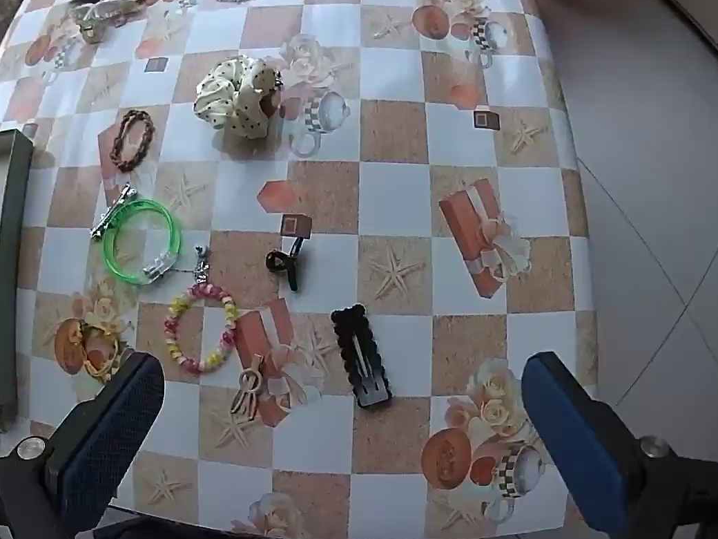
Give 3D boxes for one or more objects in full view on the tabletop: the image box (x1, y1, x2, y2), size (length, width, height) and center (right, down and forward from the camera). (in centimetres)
1. white fabric scrunchie: [193, 55, 278, 140], [9.3, 7.2, 5.2], [-11.1, -16.2, 35.2] cm

